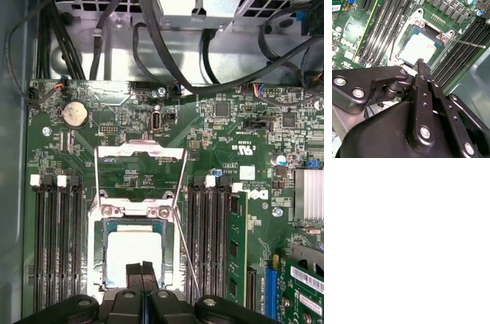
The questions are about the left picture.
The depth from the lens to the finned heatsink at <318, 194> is 21.3 centimeters.
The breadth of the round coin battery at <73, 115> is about 2.1 centimeters.
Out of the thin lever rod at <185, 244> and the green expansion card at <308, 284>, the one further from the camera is the thin lever rod.
